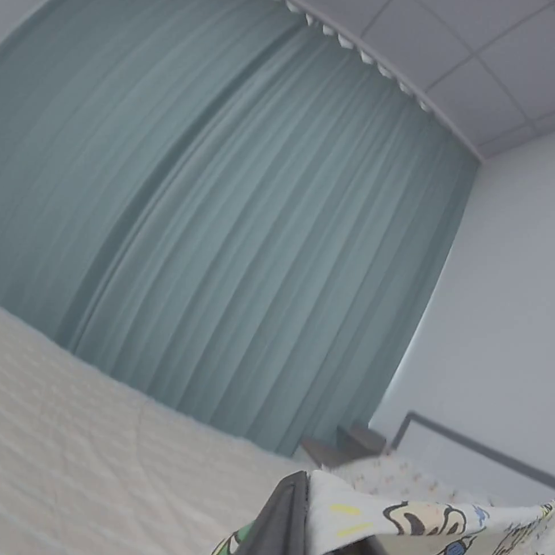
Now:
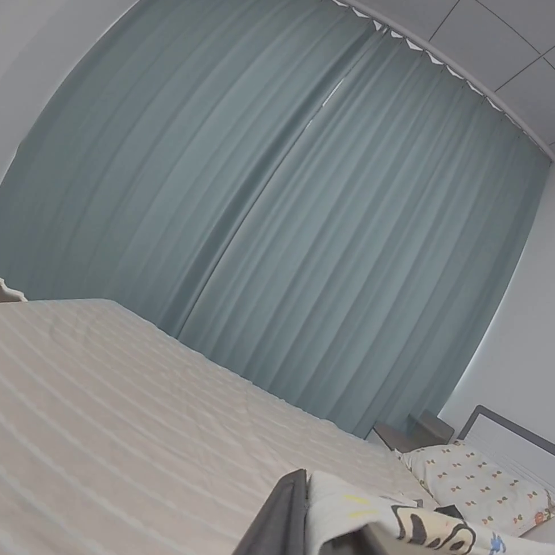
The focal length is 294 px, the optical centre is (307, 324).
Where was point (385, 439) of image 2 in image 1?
[313, 455]
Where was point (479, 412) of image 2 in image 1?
[411, 419]
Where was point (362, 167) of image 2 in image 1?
[281, 163]
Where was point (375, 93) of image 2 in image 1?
[299, 88]
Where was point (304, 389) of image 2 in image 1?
[218, 403]
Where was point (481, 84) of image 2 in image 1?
[411, 83]
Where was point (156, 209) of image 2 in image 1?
[55, 205]
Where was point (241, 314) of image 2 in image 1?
[145, 322]
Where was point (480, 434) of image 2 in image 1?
[414, 443]
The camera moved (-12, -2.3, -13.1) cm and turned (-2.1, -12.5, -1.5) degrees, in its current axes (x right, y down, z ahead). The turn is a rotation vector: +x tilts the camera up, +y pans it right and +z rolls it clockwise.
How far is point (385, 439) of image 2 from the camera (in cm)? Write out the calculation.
Match in image 1: (313, 455)
Lens distortion: too large to triangulate
Depth by eye: about 166.1 cm
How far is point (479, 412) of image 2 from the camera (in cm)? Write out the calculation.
Match in image 1: (411, 419)
Lens distortion: too large to triangulate
Depth by eye: about 148.1 cm
